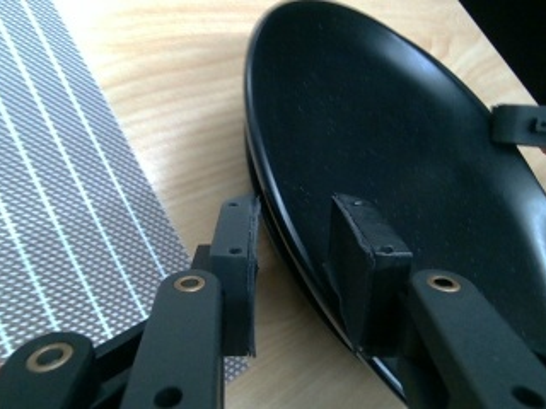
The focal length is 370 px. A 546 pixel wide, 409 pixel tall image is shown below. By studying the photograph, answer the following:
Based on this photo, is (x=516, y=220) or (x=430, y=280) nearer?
(x=430, y=280)

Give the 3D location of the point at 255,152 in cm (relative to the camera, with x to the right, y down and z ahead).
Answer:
(-0.5, -1.6, 11.1)

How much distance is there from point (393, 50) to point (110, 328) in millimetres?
210

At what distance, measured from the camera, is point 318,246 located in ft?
0.441

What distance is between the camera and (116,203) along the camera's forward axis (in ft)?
0.457

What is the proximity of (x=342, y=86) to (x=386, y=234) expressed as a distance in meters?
0.138

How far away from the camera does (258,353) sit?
144mm

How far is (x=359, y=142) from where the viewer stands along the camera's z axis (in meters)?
0.199

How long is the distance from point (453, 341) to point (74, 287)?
113 mm

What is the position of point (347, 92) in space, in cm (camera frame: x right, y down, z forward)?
(4.0, -6.1, 20.2)

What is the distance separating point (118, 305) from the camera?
0.125 metres

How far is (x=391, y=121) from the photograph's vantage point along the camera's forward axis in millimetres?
218

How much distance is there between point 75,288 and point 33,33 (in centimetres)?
11.1

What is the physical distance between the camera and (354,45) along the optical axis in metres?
0.206

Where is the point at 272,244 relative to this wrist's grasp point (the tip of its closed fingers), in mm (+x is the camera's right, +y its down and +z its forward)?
(-6, 11, 55)

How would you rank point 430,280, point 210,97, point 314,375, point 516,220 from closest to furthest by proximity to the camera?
point 430,280 → point 314,375 → point 210,97 → point 516,220

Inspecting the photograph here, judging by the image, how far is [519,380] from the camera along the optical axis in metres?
0.050

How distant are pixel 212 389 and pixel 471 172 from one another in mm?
227

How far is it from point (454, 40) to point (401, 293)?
0.418 m

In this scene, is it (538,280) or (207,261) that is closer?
(207,261)

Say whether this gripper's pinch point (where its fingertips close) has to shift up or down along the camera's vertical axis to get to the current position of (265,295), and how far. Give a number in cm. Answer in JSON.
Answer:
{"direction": "down", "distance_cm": 3.1}

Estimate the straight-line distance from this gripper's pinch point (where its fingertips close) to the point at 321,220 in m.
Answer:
0.042

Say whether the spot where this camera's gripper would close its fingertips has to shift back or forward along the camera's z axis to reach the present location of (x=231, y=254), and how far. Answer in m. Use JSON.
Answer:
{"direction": "back", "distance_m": 0.038}

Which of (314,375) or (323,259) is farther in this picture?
(314,375)

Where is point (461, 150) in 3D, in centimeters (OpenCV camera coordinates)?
(11.7, -3.3, 23.3)

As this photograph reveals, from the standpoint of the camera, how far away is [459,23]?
0.436m

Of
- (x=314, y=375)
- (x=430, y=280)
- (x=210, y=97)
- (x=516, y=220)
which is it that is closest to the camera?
(x=430, y=280)
